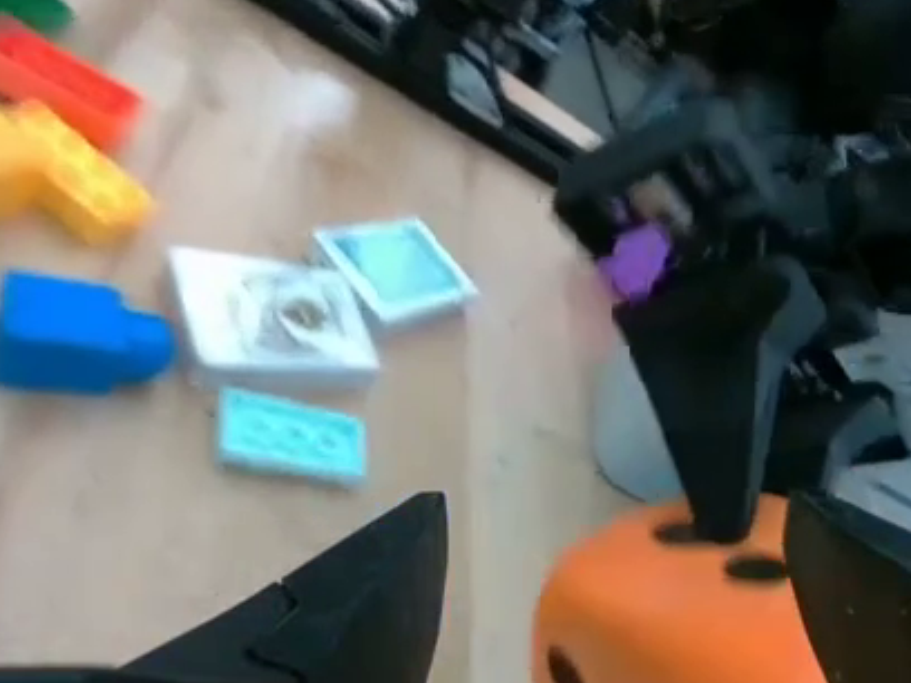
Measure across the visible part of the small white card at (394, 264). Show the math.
Actual size: about 7.0 cm
Opposite edges: (361, 224), (436, 316)
Apparent size = sqrt((436 - 361)^2 + (316 - 224)^2) = 119 px
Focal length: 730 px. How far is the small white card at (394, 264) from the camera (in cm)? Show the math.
Distance = focal length * actual size / apparent size = 730 * 7.0 / 119 = 42.9 cm
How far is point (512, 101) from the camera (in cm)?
68.5
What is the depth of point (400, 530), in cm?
8.9
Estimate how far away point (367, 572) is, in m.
0.076
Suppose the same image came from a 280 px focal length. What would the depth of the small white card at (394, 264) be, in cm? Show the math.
Distance = focal length * actual size / apparent size = 280 * 7.0 / 119 = 16.5 cm
